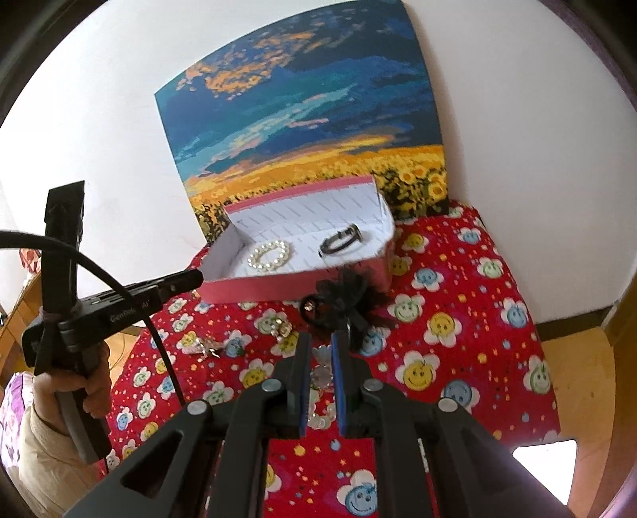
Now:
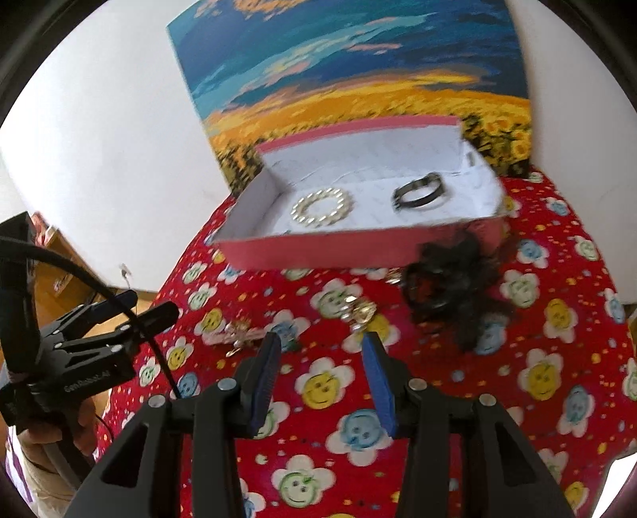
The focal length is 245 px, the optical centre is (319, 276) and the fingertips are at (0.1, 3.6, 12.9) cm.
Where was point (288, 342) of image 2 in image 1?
[237, 350]
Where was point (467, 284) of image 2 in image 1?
[343, 306]
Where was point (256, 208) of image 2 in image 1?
[224, 257]
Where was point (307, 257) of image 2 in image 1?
[256, 293]
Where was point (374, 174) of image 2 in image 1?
[313, 228]
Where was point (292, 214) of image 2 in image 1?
[249, 262]
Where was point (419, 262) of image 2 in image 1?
[314, 293]
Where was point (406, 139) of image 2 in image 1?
[334, 198]
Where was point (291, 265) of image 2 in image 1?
[245, 299]
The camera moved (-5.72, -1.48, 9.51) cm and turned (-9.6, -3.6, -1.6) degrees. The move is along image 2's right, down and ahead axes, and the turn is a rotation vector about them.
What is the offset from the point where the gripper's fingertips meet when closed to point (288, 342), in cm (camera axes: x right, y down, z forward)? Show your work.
Same point in image 1: (237, 350)
Lens distortion: too large to triangulate
Depth ≈ 19.5 cm
Right of the camera ≈ -2.5 cm
Down from the camera ≈ 5.5 cm
Offset = (right, down, depth) - fingertips = (-2.5, 5.5, 19.5) - (0.1, 3.6, 12.9) = (-2.6, 1.9, 6.6) cm
If I closed now, would that point be between the fingertips? no
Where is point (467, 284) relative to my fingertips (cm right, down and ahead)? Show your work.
Same point in image 1: (343, 306)
Lens distortion: too large to triangulate
Depth ≈ 13.6 cm
Right of the camera ≈ 9.5 cm
Down from the camera ≈ 0.6 cm
Offset = (right, down, depth) - fingertips = (9.5, 0.6, 13.6) - (0.1, 3.6, 12.9) = (9.4, -3.0, 0.7) cm
If I closed now, would that point be between the fingertips? no
